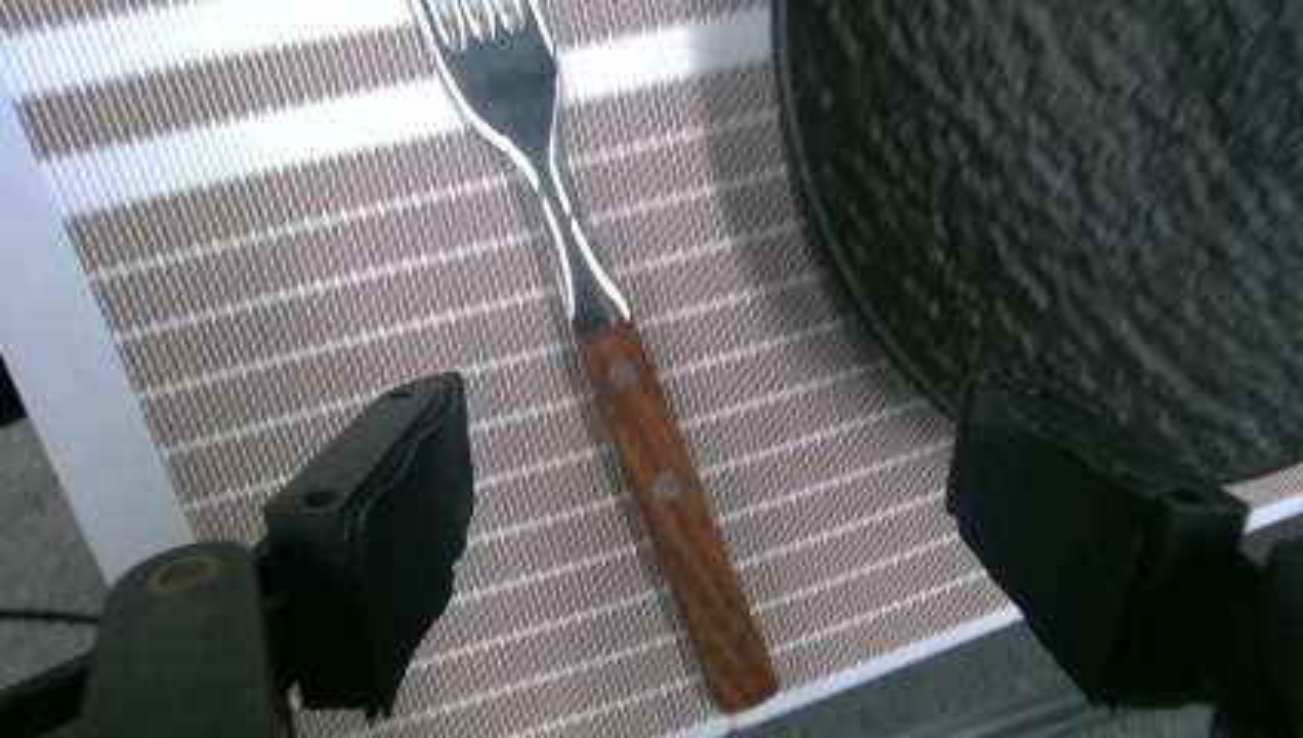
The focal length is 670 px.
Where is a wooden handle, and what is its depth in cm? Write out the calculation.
Pixel: (692, 564)
Edge pixels: (645, 528), (705, 504)
Apparent size = √((705 - 645)² + (528 - 504)²) = 65 px
Physical size ≈ 1.5 cm
Depth = focal length · physical size / apparent size = 670 · 1.5 / 65 = 15.5 cm
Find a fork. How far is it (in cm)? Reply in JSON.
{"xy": [490, 38], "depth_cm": 14.0}
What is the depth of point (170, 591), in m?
0.060
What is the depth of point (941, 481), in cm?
17.6
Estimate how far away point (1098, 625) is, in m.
0.069
